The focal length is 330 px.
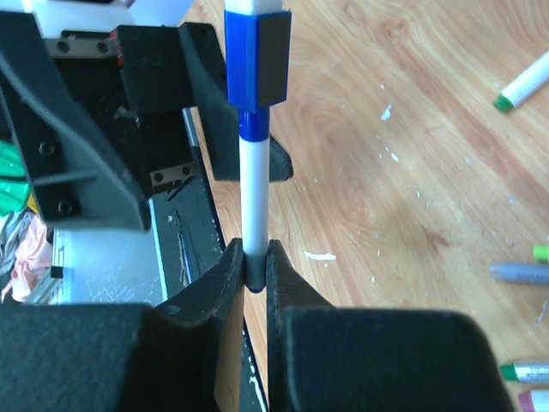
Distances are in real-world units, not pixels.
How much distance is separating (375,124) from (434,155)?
0.204 ft

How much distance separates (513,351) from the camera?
7.67 inches

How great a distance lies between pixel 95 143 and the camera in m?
0.135

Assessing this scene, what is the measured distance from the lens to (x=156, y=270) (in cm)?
48.0

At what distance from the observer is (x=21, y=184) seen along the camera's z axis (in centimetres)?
78.3

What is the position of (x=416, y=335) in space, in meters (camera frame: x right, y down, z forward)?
(0.014, 0.013, 0.033)

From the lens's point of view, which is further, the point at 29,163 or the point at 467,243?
the point at 467,243

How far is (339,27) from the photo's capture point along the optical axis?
13.76 inches

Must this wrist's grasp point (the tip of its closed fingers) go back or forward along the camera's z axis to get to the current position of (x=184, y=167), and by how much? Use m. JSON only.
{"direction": "forward", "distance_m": 0.077}

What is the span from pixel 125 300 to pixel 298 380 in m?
0.564

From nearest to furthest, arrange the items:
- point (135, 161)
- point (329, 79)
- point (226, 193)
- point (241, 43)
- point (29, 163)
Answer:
1. point (241, 43)
2. point (29, 163)
3. point (135, 161)
4. point (329, 79)
5. point (226, 193)

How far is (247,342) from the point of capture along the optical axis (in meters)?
0.098

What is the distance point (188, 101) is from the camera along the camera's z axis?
8.39 inches

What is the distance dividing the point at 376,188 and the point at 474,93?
0.099 m

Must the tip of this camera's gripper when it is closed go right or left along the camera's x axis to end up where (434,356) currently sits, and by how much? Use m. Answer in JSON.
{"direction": "right", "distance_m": 0.022}

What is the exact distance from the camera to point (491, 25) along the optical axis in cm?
24.5

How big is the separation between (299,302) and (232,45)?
0.065m

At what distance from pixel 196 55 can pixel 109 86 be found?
0.177ft

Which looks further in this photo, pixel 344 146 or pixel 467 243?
pixel 344 146

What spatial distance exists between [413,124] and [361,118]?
0.050 metres

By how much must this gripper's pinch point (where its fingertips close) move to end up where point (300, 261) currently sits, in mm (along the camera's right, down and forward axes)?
(33, 35, 166)

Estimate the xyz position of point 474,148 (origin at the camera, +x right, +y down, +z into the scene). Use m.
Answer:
(0.143, -0.039, 0.234)

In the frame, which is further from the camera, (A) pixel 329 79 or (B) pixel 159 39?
(A) pixel 329 79

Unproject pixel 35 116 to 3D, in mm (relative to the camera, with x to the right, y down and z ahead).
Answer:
(-110, -41, 154)

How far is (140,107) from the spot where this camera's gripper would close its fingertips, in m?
0.113

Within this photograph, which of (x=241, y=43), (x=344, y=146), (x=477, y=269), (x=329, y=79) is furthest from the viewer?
(x=329, y=79)

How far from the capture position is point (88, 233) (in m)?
0.702
